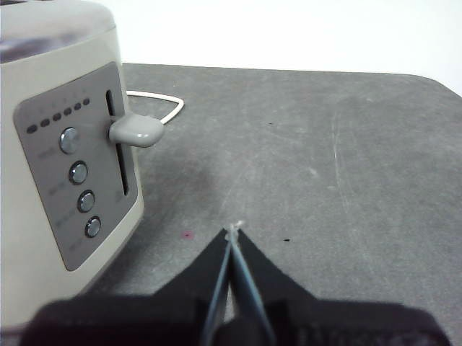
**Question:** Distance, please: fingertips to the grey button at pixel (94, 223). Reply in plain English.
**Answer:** I'd put it at 11.7 cm.

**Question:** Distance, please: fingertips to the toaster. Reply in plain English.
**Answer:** I'd put it at 10.6 cm.

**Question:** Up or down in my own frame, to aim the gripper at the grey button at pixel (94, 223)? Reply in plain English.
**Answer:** It's down in the gripper's frame.

